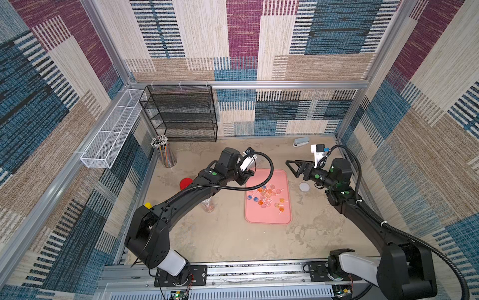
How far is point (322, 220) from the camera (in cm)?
89.2
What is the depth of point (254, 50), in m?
0.853
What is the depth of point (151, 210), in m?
0.458
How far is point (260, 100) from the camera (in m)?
1.075
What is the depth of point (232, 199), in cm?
96.4
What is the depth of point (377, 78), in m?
0.918
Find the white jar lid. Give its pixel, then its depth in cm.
(303, 186), 100.5 cm
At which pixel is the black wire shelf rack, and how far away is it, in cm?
(180, 113), 112.5 cm
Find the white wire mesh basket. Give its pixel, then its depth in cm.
(127, 107), 89.4 cm
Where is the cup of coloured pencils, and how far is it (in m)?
(161, 142), 0.959 m
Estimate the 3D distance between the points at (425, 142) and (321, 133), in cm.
61.8
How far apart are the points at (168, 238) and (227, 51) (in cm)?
78.4
